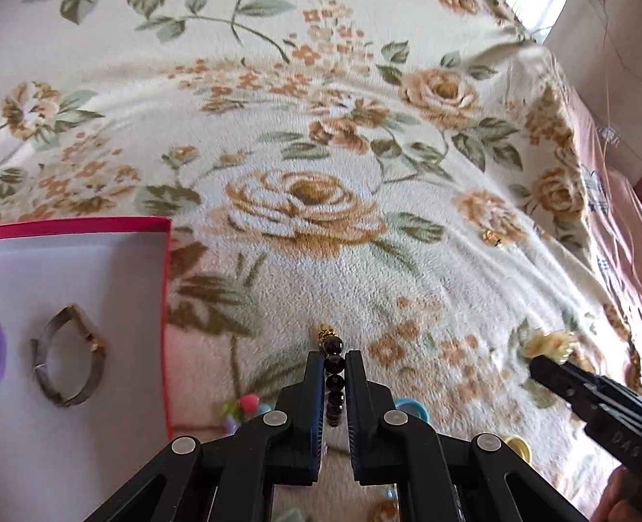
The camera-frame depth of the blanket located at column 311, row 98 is 39 cm.
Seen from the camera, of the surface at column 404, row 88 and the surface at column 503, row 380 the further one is the surface at column 404, row 88.
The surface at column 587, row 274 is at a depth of 39 cm.
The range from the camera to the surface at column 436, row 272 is 26 cm.
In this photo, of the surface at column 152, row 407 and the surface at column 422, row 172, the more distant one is the surface at column 422, row 172.
